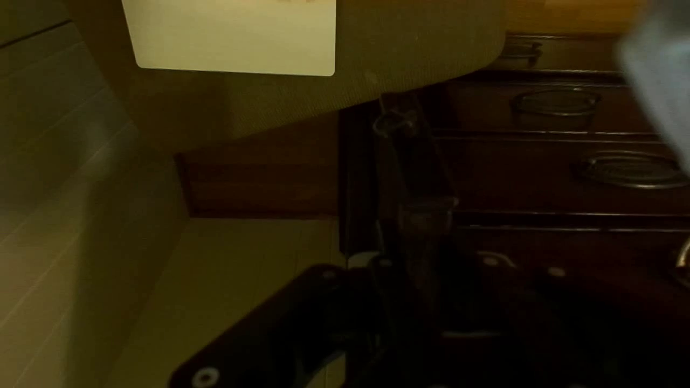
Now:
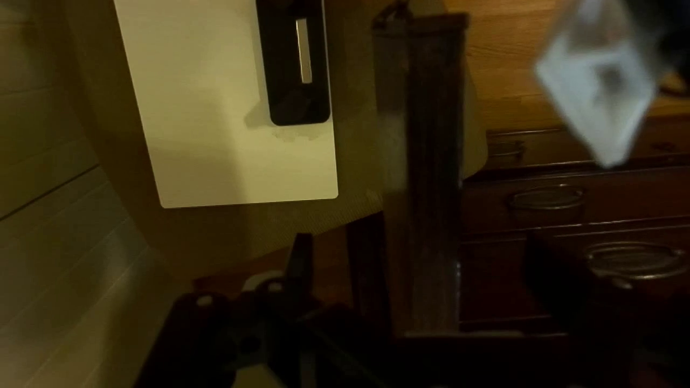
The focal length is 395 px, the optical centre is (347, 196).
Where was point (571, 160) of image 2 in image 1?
[589, 69]
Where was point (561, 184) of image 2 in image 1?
[575, 88]
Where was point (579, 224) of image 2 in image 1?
[585, 132]
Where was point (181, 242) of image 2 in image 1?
[160, 110]
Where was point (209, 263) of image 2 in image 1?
[191, 136]
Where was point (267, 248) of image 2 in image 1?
[253, 127]
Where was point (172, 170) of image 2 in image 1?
[148, 22]
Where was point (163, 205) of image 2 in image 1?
[138, 63]
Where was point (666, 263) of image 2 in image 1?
[670, 175]
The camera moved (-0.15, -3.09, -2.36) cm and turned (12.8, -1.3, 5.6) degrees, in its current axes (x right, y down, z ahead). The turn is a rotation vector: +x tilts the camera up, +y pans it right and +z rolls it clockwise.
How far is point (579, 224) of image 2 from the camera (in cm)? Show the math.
In image 1: (585, 132)
Lens distortion: small
Corrected for the turn = (585, 132) rotated by (-12.8, 1.3, -5.6) degrees = (590, 197)
Parallax in y = 197 - 224 = -27 px
Pixels from centre = 197 - 196 = 1 px
Depth = (focal length * move down - pixels from centre * move ahead) / parallax = (395 * (-3.09) - 1 * (-2.36)) / (-27) = (-1220.55 - (-2.36)) / (-27) = -1218.19 / (-27) = 45.1 cm
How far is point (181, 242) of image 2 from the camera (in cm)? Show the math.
In image 1: (160, 110)
Lens distortion: small
Corrected for the turn = (160, 110) rotated by (-12.8, 1.3, -5.6) degrees = (171, 217)
Parallax in y = 217 - 242 = -25 px
Pixels from centre = 217 - 196 = 21 px
Depth = (focal length * move down - pixels from centre * move ahead) / parallax = (395 * (-3.09) - 21 * (-2.36)) / (-25) = (-1220.55 - (-49.56)) / (-25) = -1170.99 / (-25) = 46.8 cm
